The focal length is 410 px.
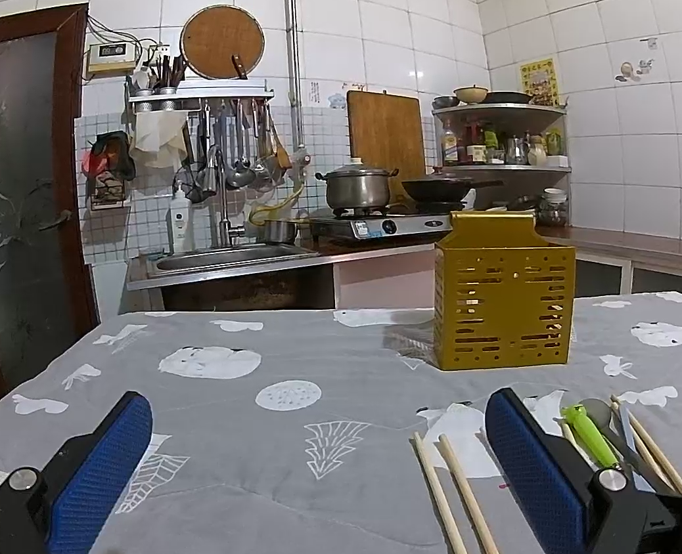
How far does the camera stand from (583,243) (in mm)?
1375

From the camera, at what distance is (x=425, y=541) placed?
0.621ft

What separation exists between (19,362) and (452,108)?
2435 mm

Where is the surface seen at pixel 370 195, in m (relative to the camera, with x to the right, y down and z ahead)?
(0.113, -0.303, 1.497)

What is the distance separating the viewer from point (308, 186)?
1.776m

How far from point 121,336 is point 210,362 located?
177 millimetres

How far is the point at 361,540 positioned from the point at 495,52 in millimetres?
2720

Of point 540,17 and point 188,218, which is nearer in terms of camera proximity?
point 188,218

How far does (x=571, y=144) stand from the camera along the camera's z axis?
1875 mm

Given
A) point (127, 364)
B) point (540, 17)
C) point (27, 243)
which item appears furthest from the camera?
point (540, 17)

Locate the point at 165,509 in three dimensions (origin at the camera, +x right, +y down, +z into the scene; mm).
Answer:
(-109, 149, 210)

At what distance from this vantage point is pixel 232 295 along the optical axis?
119.6 cm

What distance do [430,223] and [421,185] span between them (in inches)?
10.19

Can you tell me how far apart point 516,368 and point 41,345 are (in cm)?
173.6

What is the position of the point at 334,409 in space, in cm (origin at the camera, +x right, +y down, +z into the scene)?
(-0.5, 11.8, 34.8)

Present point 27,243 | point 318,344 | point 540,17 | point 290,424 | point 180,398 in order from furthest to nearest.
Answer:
point 540,17 → point 27,243 → point 318,344 → point 180,398 → point 290,424

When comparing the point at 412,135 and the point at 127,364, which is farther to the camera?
the point at 412,135

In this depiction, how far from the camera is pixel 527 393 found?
1.142 ft

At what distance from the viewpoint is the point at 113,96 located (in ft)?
4.372

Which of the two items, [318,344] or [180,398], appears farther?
[318,344]

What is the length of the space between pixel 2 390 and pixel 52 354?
12.92 inches

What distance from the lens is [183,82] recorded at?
4.689 feet

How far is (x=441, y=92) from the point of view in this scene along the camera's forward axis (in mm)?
2098
